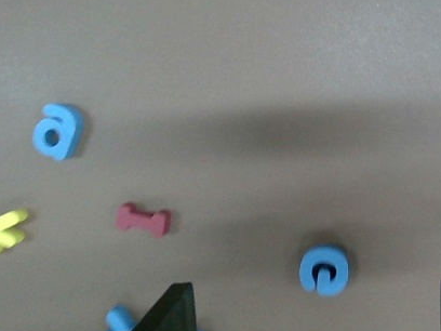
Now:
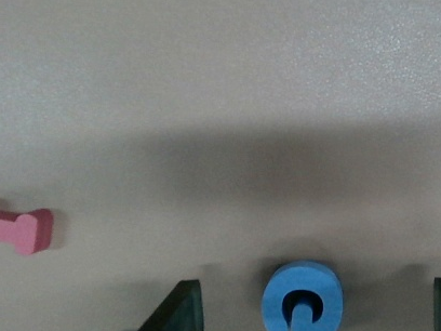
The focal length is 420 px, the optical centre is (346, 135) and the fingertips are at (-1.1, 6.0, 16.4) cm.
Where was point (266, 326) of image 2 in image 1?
[302, 282]
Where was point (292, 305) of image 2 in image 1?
[317, 272]
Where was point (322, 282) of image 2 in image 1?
[337, 257]
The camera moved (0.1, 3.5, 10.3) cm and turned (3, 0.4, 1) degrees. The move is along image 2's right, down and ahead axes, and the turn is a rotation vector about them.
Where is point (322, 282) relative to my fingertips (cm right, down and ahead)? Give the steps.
Match in image 1: (337, 257)
Lens distortion: small, but the parallax is too slight for a reliable depth
Depth by eye ≈ 15.3 cm
Right of the camera = (x - centre x) * depth / focal length = (322 - 346) * 15.3 / 420 = -0.9 cm
Down from the camera = (y - centre y) * depth / focal length = (282 - 135) * 15.3 / 420 = 5.4 cm
From the fingertips = (right, down, depth) - fingertips = (-0.9, 5.4, 15.3) - (-1.1, 6.0, 16.4) = (0.2, -0.6, -1.1) cm
Is that point where the fingertips would close? yes
